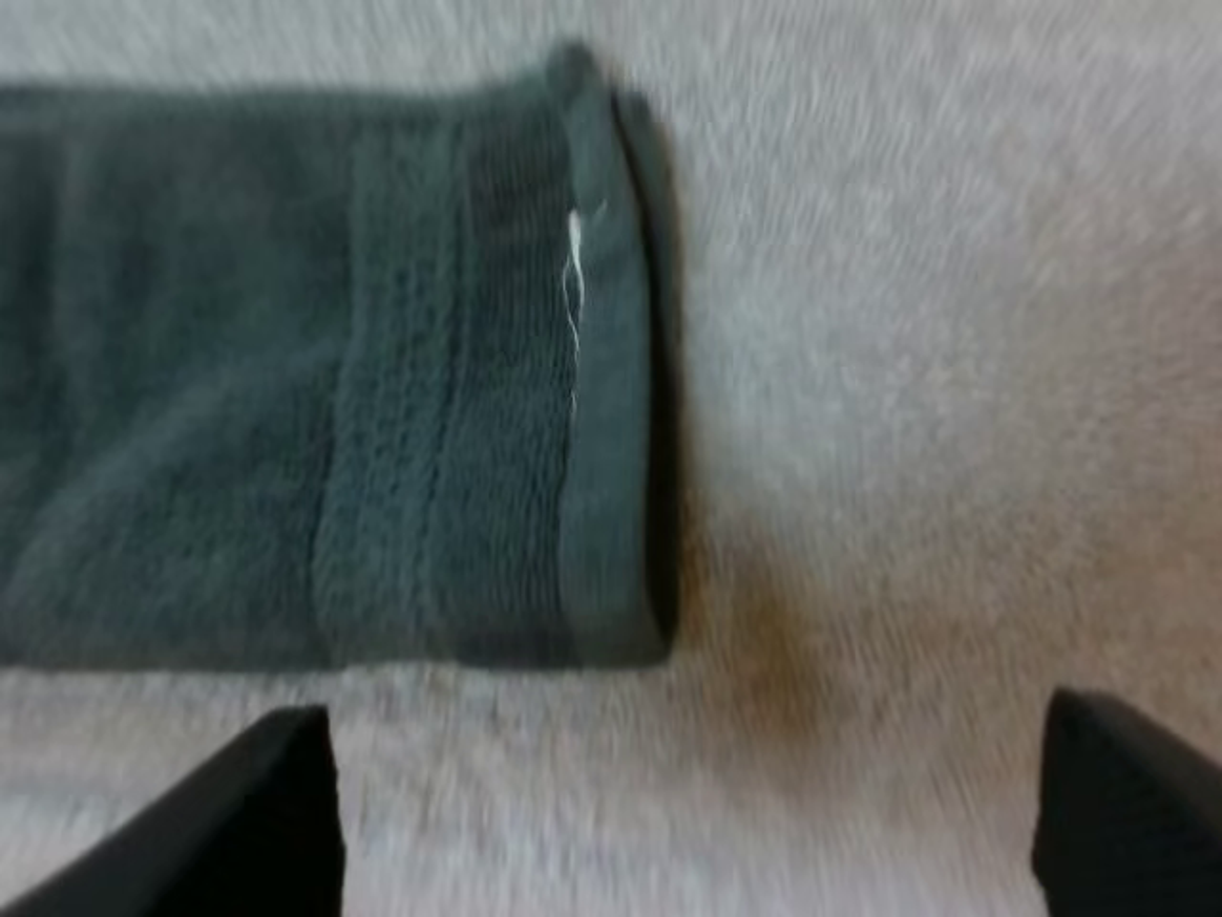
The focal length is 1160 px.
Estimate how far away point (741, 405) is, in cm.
26.1
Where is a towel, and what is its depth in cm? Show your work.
Location: (337, 344)
Edge pixels: (334, 92), (339, 665)
Span in pixels = √((339 - 334)² + (665 - 92)²) = 573 px
Real span ≈ 13.8 cm
Distance from the camera = focal length · real span / span in pixels = 1160 · 13.8 / 573 = 27.9 cm
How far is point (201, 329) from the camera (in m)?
0.282
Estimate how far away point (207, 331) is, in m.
0.282
